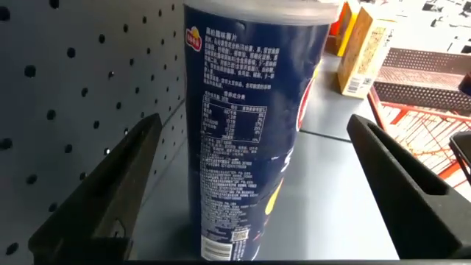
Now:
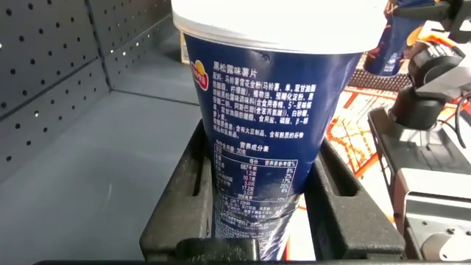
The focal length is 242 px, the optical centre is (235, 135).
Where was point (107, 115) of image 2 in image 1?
hidden
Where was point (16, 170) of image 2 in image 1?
[143, 201]
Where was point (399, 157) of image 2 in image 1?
out of view
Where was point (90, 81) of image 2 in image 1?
hidden
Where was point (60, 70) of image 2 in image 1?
[179, 95]
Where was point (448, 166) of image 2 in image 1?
out of view
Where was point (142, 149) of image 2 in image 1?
hidden
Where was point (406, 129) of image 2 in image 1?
out of view
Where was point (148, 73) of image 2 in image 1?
hidden
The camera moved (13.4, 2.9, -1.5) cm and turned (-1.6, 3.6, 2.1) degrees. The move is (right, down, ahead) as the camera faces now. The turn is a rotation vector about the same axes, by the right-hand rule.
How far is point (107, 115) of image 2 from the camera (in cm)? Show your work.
Match in image 1: hidden, so can't triangulate
Depth ≈ 37.2 cm
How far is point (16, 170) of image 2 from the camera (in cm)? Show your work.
Match in image 1: (143, 201)
Lens distortion: small
Corrected for the turn = (143, 201) rotated by (1.6, -3.6, -2.1) degrees = (128, 199)
Parallax in x = 128 - 16 = 112 px
Pixels from centre = 128 - 235 = -107 px
Depth = (focal length × move right - pixels from centre × move ahead) / parallax = (242 × 13.4 - (-107) × (-1.5)) / 112 = (3242.8 - 160.5) / 112 = 3082.3 / 112 = 27.5 cm
